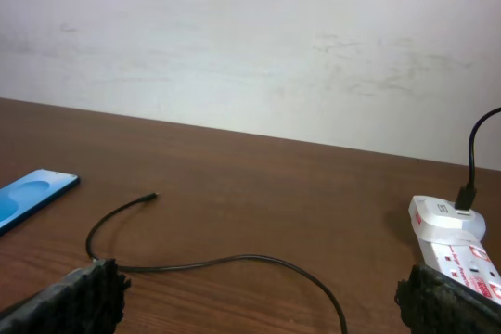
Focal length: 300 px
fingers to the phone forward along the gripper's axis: 24 cm
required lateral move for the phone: left
